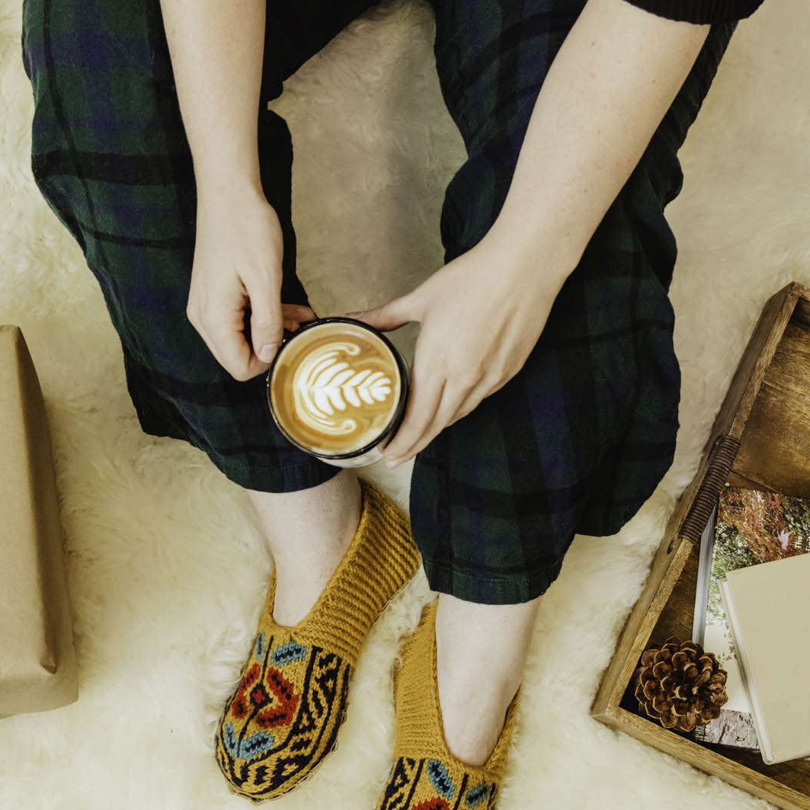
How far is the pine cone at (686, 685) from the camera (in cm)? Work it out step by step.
Endpoints: (632, 685), (725, 685)
Physical size ≈ 8.8 cm
Size in pixels = 725 - 632 = 93 px
Focal length ≈ 800 px
Distance = focal length * physical size / size in pixels = 800 * 8.8 / 93 = 75.7 cm
